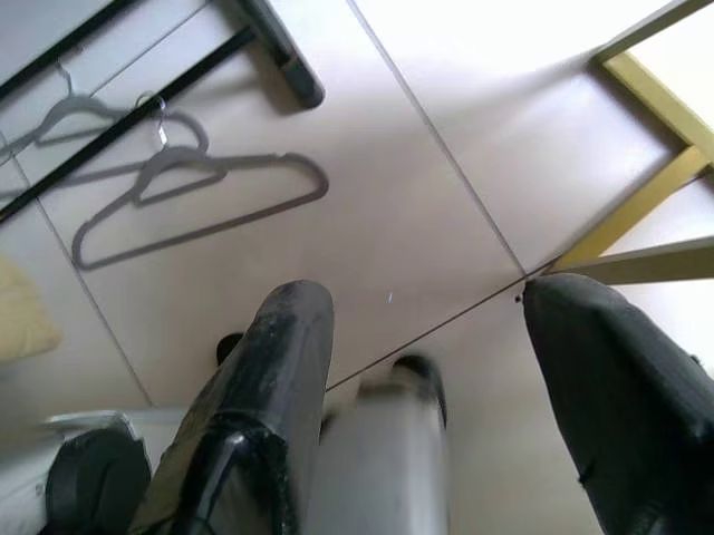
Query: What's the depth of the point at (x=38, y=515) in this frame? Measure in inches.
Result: 11.6
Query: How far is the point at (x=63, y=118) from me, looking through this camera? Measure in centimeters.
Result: 59.3
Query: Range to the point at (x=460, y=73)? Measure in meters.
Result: 0.562
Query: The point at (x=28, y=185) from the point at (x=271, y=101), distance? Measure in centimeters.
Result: 36.1
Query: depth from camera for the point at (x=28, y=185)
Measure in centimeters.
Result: 61.6
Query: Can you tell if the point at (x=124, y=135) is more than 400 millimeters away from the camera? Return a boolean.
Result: True
